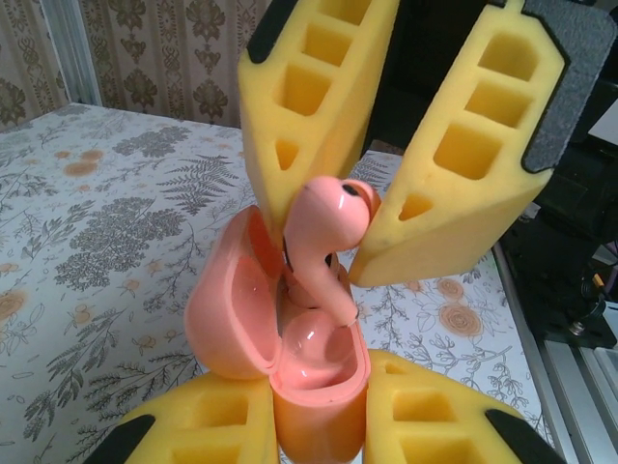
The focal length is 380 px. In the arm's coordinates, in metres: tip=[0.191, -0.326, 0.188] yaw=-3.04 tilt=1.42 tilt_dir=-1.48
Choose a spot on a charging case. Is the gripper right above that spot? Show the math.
Charging case: pixel (314, 388)
Spot straight below the gripper: (319, 370)
Offset right in the image ~ -0.002 m
Offset up in the image ~ -0.012 m
Image right, in the arm's axes = (cos(yaw), sin(yaw)) = (cos(-3.04), sin(-3.04)) = (-0.995, -0.101)
Image up, in the arm's axes = (-sin(yaw), cos(yaw)) = (0.101, -0.995)
Move = offset right * image right + offset up * image up = -0.002 * (-0.995, -0.101) + (-0.012) * (0.101, -0.995) = (0.001, 0.012) m
Target = tip + move = (0.191, -0.326) + (0.001, 0.012) = (0.192, -0.314) m
Length of the move = sqrt(0.001**2 + 0.012**2) = 0.012 m
Lined up (within 0.02 m)? 0.012 < 0.02, so yes
